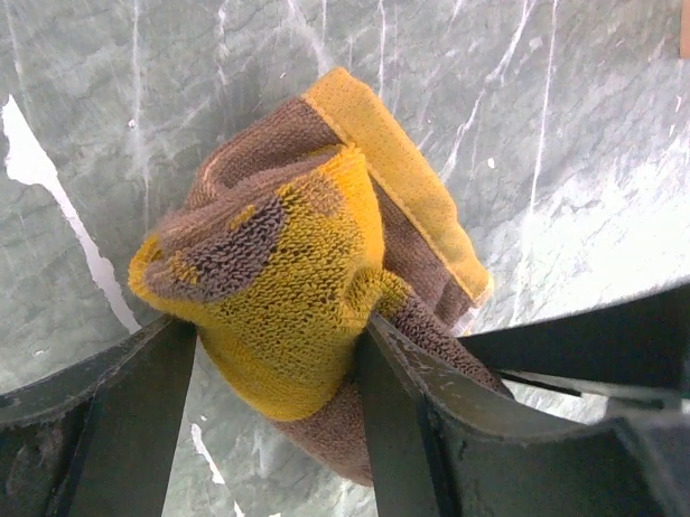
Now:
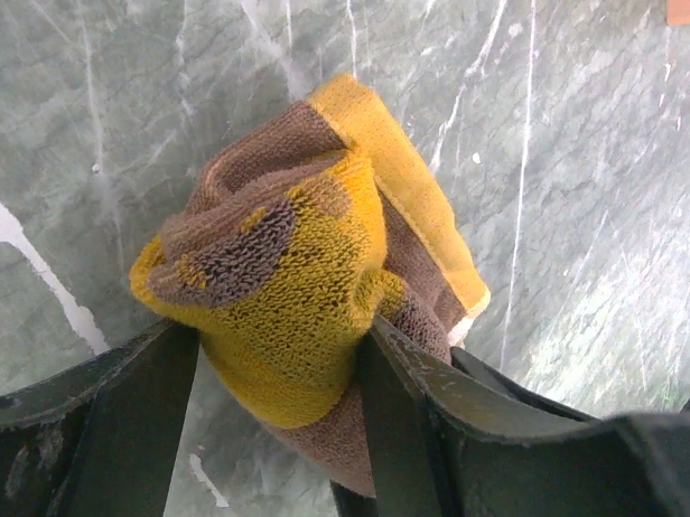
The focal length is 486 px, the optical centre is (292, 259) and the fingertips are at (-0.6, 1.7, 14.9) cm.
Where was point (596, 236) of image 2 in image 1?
[603, 257]
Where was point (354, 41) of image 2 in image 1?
[383, 35]
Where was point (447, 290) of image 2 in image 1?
[451, 282]
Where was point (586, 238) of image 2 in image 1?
[593, 257]
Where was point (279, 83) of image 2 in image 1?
[310, 65]
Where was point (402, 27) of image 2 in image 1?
[429, 27]
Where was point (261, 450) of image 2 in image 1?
[261, 429]
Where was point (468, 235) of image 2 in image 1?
[478, 238]
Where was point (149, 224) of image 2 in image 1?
[176, 185]
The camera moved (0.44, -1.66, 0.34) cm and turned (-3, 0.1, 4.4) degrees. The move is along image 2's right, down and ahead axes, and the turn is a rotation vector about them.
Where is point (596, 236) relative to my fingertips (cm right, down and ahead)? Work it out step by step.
Match in image 1: (603, 257)
Lens distortion: small
Without the rotation = (603, 257) rotated by (3, -0.1, -4.4) degrees = (601, 208)
Shift in y = 208 − 236 = -28 px
Pixels from centre = 208 − 259 = -51 px
Depth = (focal length × move down − pixels from centre × move ahead) ÷ shift = (486 × (-1.66) − (-51) × 0.34) ÷ (-28) = (-806.76 − (-17.34)) ÷ (-28) = -789.42 ÷ (-28) = 28.2 cm
Right of the camera ≈ 17.9 cm
Down from the camera ≈ -1.3 cm
From the fingertips = (right, down, depth) − fingertips = (17.9, -1.3, 28.2) − (-0.6, 1.7, 14.9) = (18.5, -3.0, 13.3) cm
Between the fingers? no
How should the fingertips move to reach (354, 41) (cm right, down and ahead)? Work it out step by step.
Match in image 1: (383, 35)
Lens distortion: small
Without the rotation = (383, 35) rotated by (3, -0.1, -4.4) degrees = (366, -3)
Shift in y = -3 − 41 = -44 px
Pixels from centre = -3 − 259 = -262 px
Depth = (focal length × move down − pixels from centre × move ahead) ÷ shift = (486 × (-1.66) − (-262) × 0.34) ÷ (-44) = (-806.76 − (-89.08)) ÷ (-44) = -717.68 ÷ (-44) = 16.3 cm
Right of the camera = (x − centre x) × depth ÷ focal length = (354 − 292) × 16.3 ÷ 486 = 2.1 cm
Down from the camera = (y − centre y) × depth ÷ focal length = (41 − 259) × 16.3 ÷ 486 = -7.3 cm
From the fingertips = (right, down, depth) − fingertips = (2.1, -7.3, 16.3) − (-0.6, 1.7, 14.9) = (2.7, -9.0, 1.4) cm
Between the fingers? no
